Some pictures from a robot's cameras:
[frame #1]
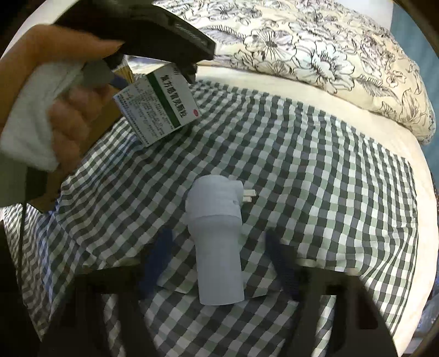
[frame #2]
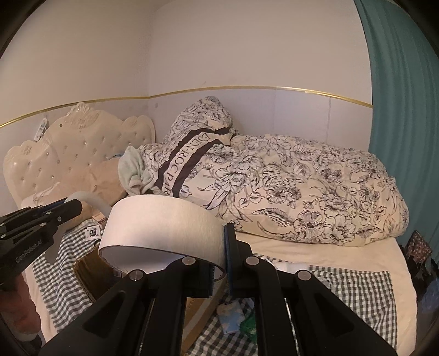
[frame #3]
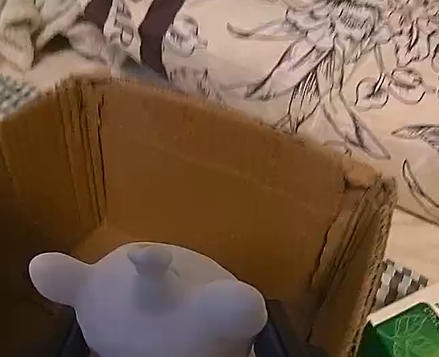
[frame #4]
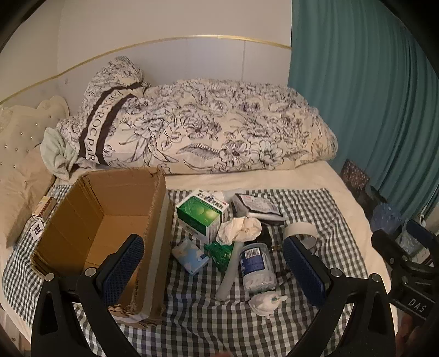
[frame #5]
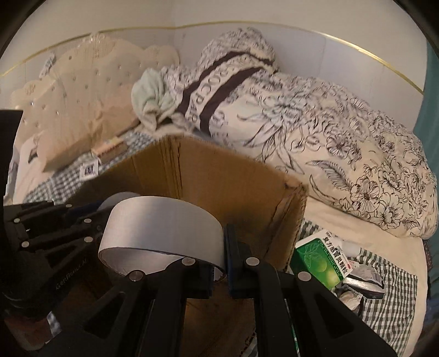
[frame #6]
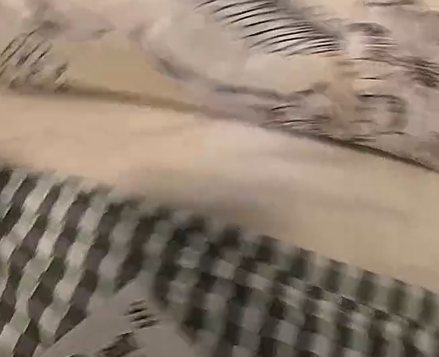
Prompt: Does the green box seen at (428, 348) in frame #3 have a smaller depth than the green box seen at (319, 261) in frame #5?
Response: No.

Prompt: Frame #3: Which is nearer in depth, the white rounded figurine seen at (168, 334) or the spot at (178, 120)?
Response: The white rounded figurine seen at (168, 334).

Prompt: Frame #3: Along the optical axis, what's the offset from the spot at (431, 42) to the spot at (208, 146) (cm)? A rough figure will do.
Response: -13 cm.

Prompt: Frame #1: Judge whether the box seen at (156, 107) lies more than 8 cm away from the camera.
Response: Yes.

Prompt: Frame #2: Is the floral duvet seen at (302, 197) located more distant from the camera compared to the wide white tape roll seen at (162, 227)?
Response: Yes.

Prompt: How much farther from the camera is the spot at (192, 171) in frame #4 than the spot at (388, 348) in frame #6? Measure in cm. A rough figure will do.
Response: 37 cm.

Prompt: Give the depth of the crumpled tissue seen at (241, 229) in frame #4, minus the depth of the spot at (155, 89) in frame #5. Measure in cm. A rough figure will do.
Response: -22 cm.

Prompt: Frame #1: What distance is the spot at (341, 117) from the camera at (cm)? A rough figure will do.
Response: 22 cm.

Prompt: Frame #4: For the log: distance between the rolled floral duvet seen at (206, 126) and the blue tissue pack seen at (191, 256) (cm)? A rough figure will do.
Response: 40 cm.

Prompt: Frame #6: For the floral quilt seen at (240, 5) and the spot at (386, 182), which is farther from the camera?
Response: The spot at (386, 182).

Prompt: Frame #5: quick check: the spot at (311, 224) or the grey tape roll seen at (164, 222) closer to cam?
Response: The grey tape roll seen at (164, 222).

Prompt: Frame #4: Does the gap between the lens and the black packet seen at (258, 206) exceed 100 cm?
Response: No.

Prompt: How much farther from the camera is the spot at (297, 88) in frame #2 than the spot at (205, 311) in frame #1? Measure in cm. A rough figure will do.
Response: 83 cm.

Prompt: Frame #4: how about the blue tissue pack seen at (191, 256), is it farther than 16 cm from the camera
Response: Yes.

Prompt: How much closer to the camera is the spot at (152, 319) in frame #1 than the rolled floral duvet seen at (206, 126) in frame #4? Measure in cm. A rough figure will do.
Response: 43 cm.

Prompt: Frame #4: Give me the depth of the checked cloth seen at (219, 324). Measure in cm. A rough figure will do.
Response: 23 cm.

